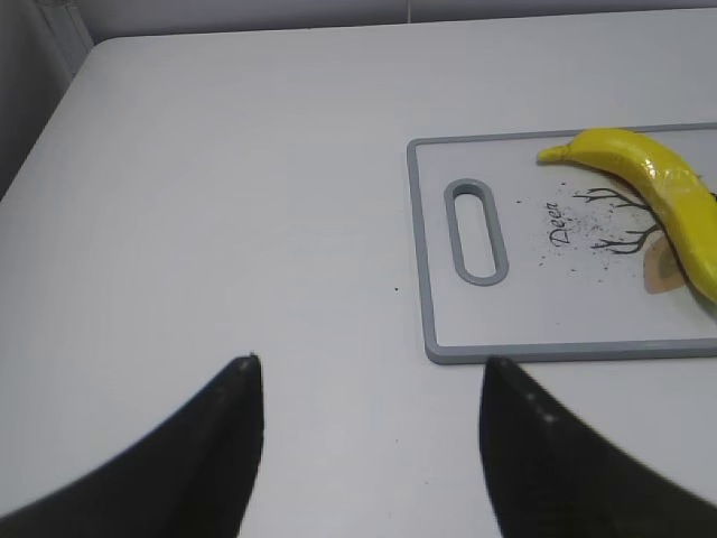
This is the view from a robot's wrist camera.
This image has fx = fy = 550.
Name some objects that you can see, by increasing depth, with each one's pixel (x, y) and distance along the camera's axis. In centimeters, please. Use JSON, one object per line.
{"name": "white cutting board", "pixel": [577, 285], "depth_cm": 39.8}
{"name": "yellow banana", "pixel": [685, 207], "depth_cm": 40.2}

